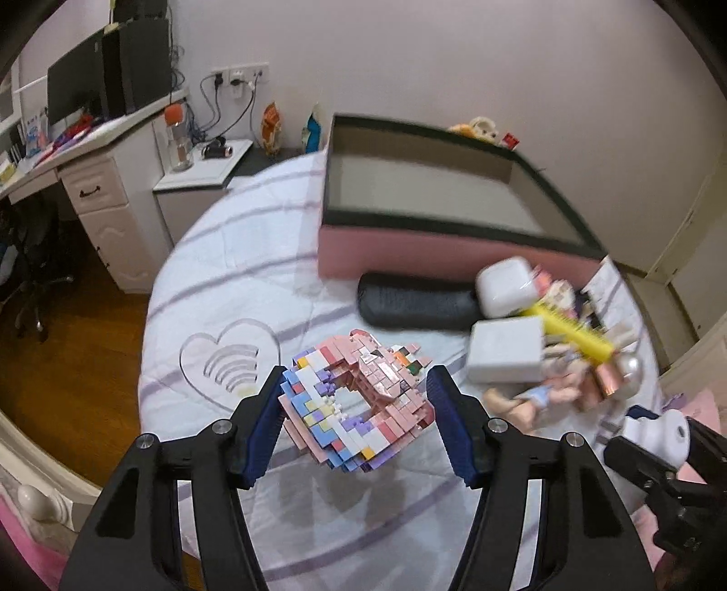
Comparing the spot at pixel [352, 63] and the spot at pixel [385, 188], the more distant object is the spot at pixel [352, 63].
The segment joining the spot at pixel [471, 74] and the spot at pixel [454, 355] has a length of 47.8 inches.
A straight line from the spot at pixel [204, 316] to the spot at pixel [352, 63] would be 43.9 inches long.
A string stretched from the spot at pixel [146, 309] to the spot at pixel [446, 324] would measure 48.1 inches.
The z-distance from the camera to the spot at pixel [204, 316] is 6.6 inches.
The distance between the lens and the spot at pixel [471, 74] is 31.3 inches.
From the look of it, the spot at pixel [146, 309] is 37.1 inches from the camera.
